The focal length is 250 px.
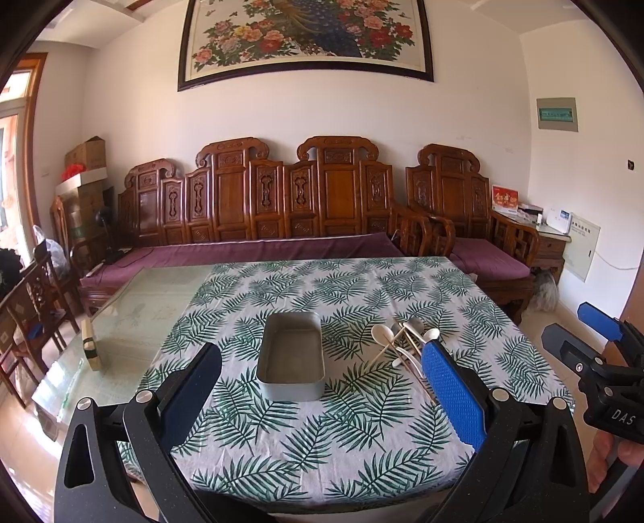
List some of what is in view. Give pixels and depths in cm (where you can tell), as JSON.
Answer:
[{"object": "cloth", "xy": [342, 443], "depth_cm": 32.2}, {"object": "counter", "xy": [133, 314], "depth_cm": 61.1}, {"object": "armchair", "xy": [475, 225], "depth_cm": 151.3}, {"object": "bench", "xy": [258, 209], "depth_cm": 149.5}, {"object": "small block", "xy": [91, 344]}, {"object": "tin", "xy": [291, 356], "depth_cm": 50.2}]

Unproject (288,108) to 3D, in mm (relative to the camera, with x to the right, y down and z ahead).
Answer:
(-212, -1061, 1317)

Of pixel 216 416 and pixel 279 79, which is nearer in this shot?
pixel 216 416

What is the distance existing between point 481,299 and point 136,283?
125.8 cm

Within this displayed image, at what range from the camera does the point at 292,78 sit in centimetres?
122.5

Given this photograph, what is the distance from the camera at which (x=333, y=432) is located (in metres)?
0.341

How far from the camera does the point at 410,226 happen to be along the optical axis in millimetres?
1180

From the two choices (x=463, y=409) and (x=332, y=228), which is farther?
(x=332, y=228)

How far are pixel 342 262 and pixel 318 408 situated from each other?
1.981 ft

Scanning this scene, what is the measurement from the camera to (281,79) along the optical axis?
122.2 cm

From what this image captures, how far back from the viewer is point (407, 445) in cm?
30.6

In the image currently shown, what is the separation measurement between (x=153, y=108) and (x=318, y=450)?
2.142m

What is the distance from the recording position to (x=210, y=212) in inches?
58.59

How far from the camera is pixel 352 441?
1.059 feet

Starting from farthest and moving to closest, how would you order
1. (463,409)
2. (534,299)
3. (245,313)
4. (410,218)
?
(534,299) > (410,218) > (245,313) > (463,409)

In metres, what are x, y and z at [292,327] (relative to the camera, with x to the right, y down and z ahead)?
(-0.069, 0.126, 0.568)

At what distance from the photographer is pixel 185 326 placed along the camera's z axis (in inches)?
22.86

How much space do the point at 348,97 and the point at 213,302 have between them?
1.450 meters
